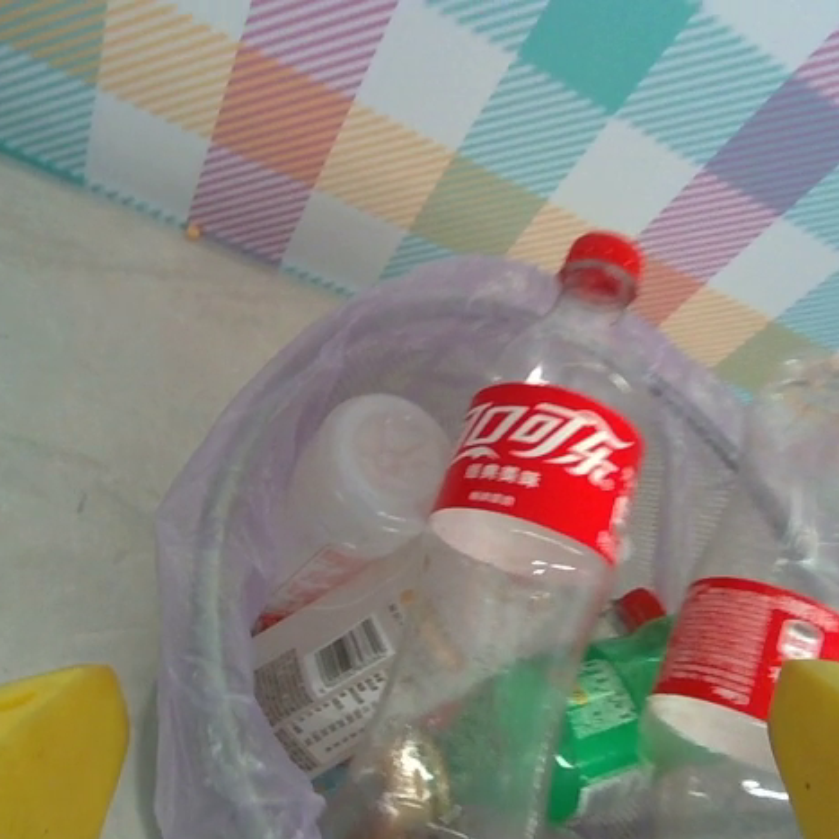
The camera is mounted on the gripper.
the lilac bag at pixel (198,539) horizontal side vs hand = left
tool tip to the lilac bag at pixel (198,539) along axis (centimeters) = 7.9
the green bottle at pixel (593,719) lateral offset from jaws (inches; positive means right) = 2.2
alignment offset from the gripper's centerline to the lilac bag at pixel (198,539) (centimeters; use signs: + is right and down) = [-6.1, 2.9]
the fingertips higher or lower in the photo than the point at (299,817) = higher
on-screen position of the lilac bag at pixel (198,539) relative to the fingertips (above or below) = above
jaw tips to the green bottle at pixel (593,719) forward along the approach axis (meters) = 0.119
